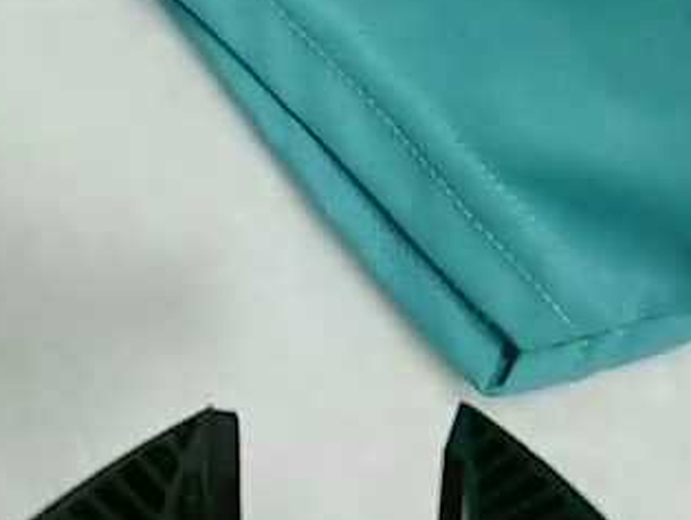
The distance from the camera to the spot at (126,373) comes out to 18.4 centimetres.
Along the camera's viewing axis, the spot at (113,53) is 17.9 centimetres out.
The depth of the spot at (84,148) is 18.1 centimetres.
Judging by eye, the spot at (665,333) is 17.6 centimetres from the camera.
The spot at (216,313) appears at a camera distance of 18.2 centimetres.
